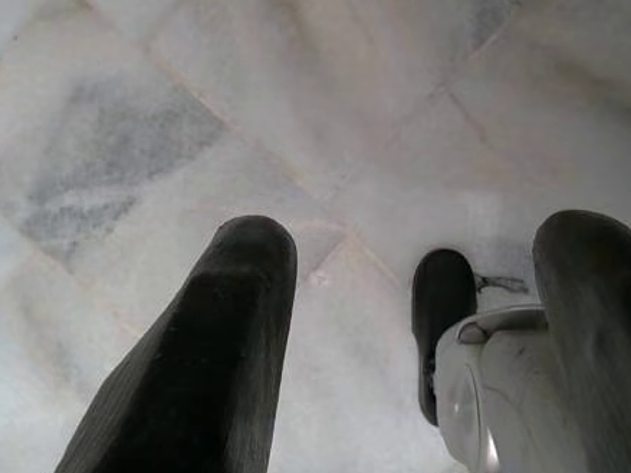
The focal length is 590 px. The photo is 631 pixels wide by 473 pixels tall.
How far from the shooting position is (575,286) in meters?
0.082

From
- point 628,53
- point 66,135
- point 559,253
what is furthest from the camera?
point 66,135

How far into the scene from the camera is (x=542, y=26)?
24.41 inches

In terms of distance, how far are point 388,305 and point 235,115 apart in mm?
271

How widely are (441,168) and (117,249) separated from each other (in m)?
0.373

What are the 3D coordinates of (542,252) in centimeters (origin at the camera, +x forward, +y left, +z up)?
(9.8, -3.9, -0.3)

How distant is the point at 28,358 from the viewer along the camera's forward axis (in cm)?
70.5

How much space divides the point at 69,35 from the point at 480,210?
499 mm

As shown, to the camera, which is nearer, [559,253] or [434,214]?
[559,253]

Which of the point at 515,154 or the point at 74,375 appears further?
the point at 74,375

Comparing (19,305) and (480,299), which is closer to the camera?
(480,299)

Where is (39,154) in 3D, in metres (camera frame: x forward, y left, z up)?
(0.692, 0.308, 0.093)

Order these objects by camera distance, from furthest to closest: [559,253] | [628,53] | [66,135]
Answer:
[66,135] → [628,53] → [559,253]

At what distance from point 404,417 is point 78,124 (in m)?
0.489

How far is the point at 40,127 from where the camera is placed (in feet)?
2.266

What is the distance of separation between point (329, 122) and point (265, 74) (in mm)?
90

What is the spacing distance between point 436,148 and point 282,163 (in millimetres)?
171

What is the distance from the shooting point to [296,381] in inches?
26.14

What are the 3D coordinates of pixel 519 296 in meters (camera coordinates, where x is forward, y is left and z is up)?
(0.632, -0.225, -0.067)

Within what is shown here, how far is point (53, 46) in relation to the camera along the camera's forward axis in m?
0.686

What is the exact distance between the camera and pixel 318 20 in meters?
0.650

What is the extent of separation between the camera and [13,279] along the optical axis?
2.306 ft

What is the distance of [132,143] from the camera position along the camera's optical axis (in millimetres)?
679
